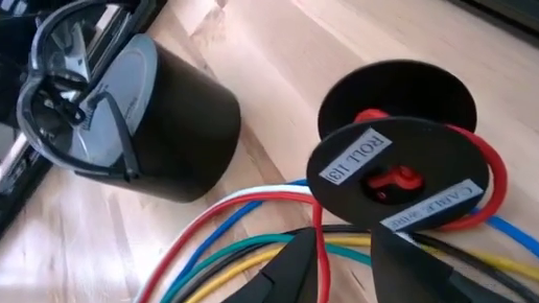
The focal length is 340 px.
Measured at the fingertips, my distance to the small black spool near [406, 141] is 4 cm.
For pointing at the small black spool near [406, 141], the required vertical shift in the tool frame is up.
